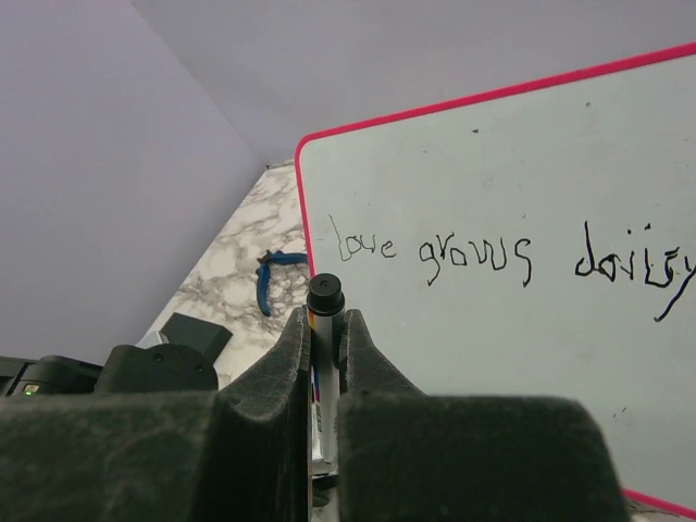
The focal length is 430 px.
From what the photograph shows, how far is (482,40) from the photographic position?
62.2cm

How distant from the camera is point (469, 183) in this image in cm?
30.8

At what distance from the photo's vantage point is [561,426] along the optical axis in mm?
33

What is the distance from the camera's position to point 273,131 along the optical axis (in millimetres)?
969

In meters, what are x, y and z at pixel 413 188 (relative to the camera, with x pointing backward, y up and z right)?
(-0.339, 0.060, 0.050)

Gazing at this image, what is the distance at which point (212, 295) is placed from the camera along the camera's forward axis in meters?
0.77

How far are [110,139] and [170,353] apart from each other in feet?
2.25

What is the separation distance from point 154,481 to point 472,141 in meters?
0.30

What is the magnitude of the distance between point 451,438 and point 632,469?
32.6 centimetres

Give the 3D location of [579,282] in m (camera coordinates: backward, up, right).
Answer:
(-0.274, -0.012, 0.148)

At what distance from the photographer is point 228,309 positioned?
2.356ft

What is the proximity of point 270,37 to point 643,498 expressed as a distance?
819mm

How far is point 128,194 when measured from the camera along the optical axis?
820 mm

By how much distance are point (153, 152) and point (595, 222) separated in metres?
0.84

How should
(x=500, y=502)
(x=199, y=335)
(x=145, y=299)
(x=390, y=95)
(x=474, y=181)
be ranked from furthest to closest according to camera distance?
1. (x=145, y=299)
2. (x=390, y=95)
3. (x=199, y=335)
4. (x=474, y=181)
5. (x=500, y=502)

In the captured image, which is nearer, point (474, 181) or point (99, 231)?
point (474, 181)

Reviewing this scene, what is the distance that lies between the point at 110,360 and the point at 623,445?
331 millimetres

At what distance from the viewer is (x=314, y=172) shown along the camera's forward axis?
0.40 m

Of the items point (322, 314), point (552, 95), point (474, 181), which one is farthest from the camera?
point (474, 181)

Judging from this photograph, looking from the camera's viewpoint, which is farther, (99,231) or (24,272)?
(99,231)

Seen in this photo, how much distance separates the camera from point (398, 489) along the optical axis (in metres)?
0.03

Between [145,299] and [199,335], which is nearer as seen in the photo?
[199,335]

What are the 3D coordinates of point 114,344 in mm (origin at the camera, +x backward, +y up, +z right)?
(-800, -151, -448)
